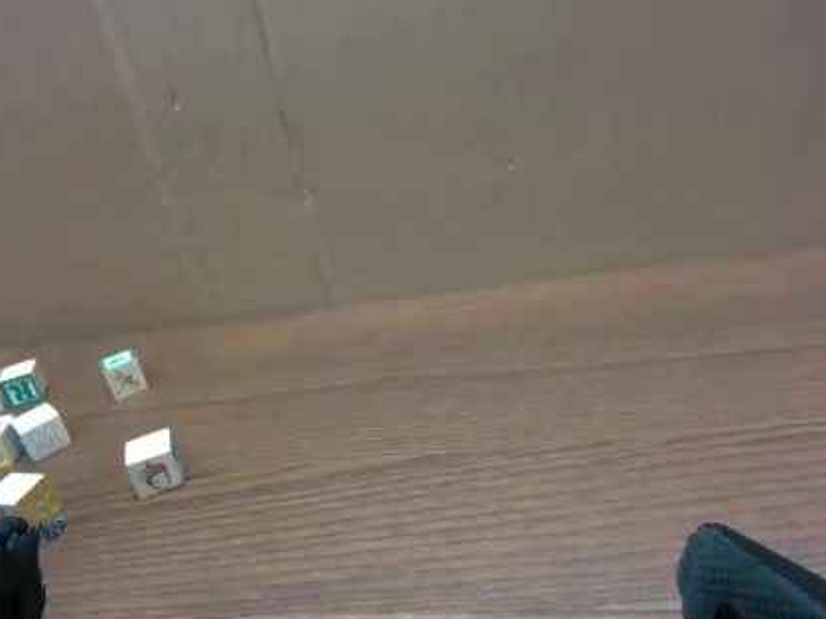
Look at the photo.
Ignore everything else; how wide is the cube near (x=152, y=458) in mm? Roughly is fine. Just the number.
34
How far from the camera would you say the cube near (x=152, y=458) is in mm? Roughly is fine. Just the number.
417
